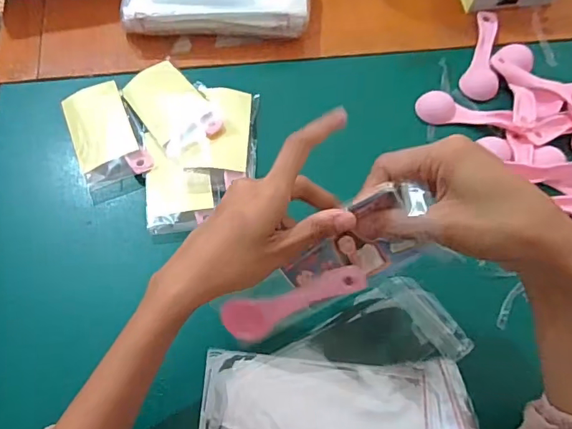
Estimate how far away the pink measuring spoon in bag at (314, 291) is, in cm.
33.7
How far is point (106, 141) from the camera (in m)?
0.451
